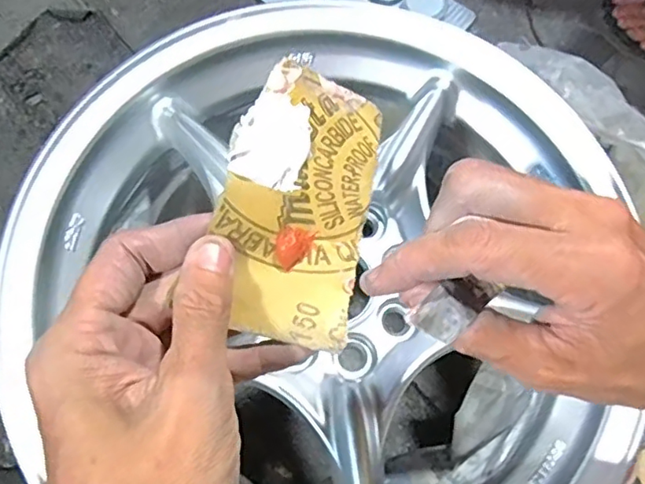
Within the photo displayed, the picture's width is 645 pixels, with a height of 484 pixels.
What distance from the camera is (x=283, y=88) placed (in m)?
0.24

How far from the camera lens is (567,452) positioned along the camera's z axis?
0.36m

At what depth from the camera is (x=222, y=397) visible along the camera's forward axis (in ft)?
0.60

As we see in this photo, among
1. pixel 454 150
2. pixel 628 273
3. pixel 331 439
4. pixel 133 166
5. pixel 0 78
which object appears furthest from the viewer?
pixel 0 78

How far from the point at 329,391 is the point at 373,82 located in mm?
242

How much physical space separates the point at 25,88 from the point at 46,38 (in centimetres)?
7.9

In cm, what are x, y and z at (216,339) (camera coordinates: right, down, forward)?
(-3.7, 3.4, 19.9)

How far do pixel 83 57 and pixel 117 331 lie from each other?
70.5cm

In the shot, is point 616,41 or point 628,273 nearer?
point 628,273

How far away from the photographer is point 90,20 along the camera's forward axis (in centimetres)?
79.8

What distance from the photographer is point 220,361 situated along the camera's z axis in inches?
7.59

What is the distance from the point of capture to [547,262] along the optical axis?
19.9 centimetres

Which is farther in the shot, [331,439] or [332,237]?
[331,439]

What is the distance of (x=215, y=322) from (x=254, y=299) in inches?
1.26

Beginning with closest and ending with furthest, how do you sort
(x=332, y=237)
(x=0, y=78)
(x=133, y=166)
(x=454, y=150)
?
(x=332, y=237) → (x=133, y=166) → (x=454, y=150) → (x=0, y=78)

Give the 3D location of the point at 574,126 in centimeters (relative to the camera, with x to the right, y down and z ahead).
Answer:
(17.9, -8.2, 40.7)

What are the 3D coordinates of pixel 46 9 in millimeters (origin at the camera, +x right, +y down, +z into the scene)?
(-385, -324, 799)

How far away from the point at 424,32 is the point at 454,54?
0.03 metres

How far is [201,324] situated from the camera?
199 mm

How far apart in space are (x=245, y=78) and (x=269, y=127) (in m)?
0.23

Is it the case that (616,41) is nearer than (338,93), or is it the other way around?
(338,93)

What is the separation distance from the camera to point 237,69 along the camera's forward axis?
43.8cm

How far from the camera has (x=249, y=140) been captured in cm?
22.6
